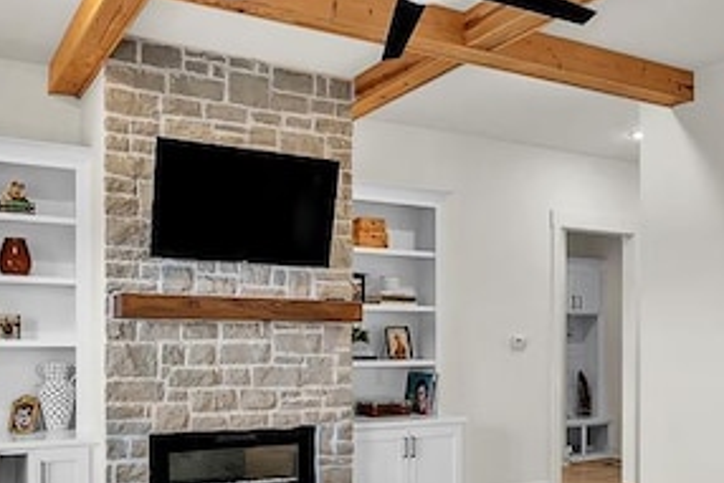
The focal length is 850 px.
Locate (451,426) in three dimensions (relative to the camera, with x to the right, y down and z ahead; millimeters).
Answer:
(611, 1263, 5678)

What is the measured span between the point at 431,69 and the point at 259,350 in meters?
1.84

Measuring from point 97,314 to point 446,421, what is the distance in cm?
242

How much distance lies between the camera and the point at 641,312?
17.6ft

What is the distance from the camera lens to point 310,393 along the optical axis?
16.5 ft

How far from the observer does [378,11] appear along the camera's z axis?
4032mm

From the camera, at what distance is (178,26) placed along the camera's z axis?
448cm

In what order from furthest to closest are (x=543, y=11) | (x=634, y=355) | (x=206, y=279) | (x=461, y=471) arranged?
(x=634, y=355)
(x=461, y=471)
(x=206, y=279)
(x=543, y=11)

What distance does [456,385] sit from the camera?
20.8ft

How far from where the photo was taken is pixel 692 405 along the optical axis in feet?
16.2

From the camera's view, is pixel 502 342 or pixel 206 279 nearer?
pixel 206 279

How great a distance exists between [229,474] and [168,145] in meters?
1.86

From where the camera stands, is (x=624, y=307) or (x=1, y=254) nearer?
(x=1, y=254)

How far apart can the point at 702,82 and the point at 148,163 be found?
10.5 ft

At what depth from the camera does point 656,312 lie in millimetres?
5227

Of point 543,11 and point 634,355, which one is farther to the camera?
point 634,355

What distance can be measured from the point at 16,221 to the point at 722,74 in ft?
13.3

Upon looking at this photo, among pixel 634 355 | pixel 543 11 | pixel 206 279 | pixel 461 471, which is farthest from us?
pixel 634 355

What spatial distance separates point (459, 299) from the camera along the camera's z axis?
6417mm

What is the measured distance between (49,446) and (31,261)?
3.72 feet

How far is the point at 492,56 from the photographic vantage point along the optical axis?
4329 millimetres

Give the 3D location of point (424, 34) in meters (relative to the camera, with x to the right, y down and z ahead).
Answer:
(0.29, -0.96, 4.12)

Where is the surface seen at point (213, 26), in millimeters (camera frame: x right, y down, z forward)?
(-750, -1073, 4467)
